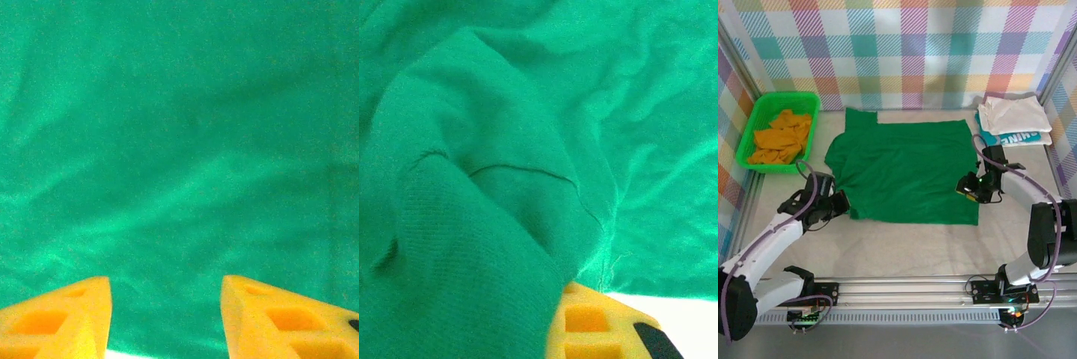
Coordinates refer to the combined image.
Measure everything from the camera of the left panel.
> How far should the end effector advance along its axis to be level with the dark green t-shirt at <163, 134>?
0.063 meters
